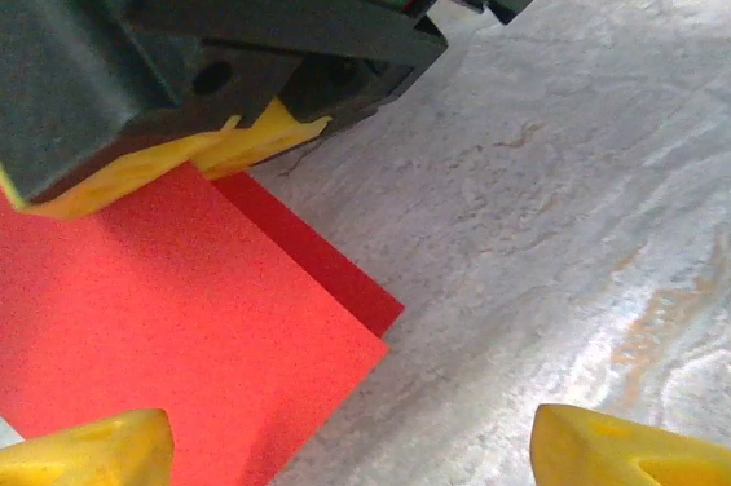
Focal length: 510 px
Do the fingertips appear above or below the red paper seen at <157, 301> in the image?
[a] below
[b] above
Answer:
a
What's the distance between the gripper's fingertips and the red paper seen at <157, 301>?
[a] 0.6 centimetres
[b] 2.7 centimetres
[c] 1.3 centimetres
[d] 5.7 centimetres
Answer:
d
